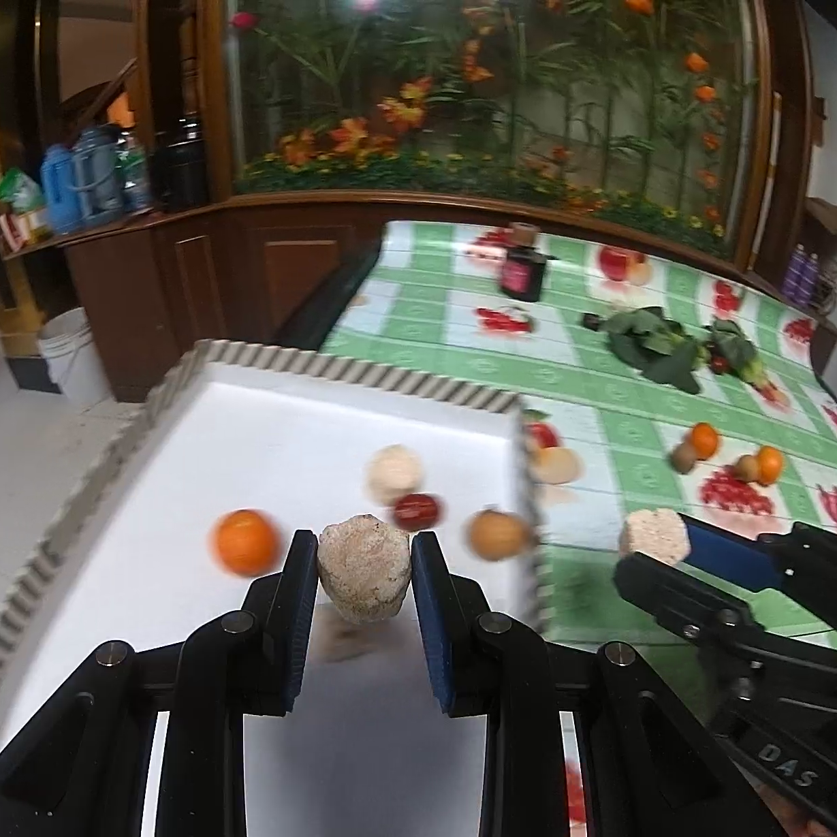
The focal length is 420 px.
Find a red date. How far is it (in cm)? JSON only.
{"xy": [417, 511], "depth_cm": 21.0}
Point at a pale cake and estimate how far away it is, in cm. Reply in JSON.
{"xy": [393, 474], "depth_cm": 22.2}
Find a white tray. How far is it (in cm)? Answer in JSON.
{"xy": [259, 436], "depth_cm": 25.9}
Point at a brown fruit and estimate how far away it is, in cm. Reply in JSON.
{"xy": [498, 535], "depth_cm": 19.4}
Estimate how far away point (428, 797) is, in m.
0.120
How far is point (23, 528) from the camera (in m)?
1.054
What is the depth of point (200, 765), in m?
0.043
